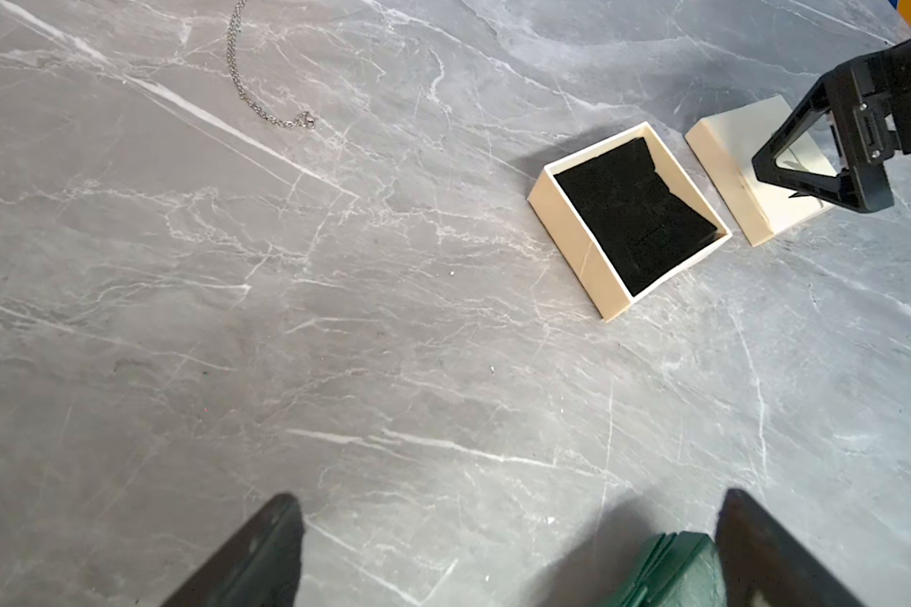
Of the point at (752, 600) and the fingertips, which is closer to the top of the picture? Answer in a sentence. The fingertips are closer to the top edge than the point at (752, 600).
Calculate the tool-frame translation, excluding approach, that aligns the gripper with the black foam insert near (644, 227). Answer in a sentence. Shift 3.0 inches right and 1.5 inches down.
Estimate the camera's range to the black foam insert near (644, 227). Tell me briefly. 11.4 inches, roughly.
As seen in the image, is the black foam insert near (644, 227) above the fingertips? Yes.
